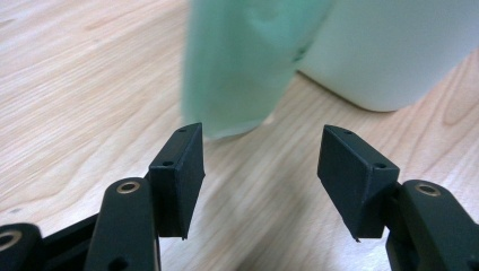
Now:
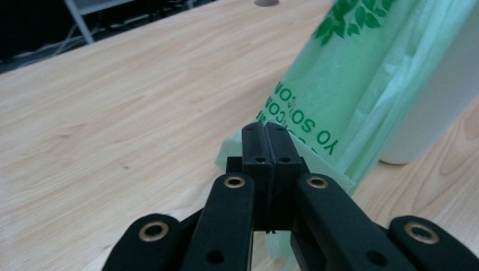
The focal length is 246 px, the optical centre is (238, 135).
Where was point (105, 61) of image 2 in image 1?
out of view
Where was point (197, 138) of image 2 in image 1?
[85, 82]
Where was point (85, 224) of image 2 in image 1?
out of view
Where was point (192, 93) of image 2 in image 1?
[89, 14]
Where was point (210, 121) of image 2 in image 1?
[110, 56]
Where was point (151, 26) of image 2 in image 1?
out of view
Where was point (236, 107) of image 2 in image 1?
[153, 34]
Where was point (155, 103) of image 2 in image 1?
[28, 30]
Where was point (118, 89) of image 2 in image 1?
out of view
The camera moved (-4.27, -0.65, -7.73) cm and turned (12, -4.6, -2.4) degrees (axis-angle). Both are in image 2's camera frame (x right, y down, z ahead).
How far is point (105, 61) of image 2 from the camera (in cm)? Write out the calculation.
Same point in image 1: out of view, so can't triangulate
Depth: about 35.8 cm
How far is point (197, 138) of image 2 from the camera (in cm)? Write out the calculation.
Same point in image 1: (85, 82)
Lens distortion: small
Without the rotation = (85, 82) rotated by (-12, 4.6, 2.4) degrees = (116, 130)
Disparity in x = 116 - 197 = -81 px
Pixels from centre = 116 - 238 = -122 px
Depth = (focal length * move right - pixels from centre * move ahead) / disparity = (246 * (-4.27) - (-122) * (-7.73)) / (-81) = (-1050.42 - 943.06) / (-81) = -1993.48 / (-81) = 24.6 cm
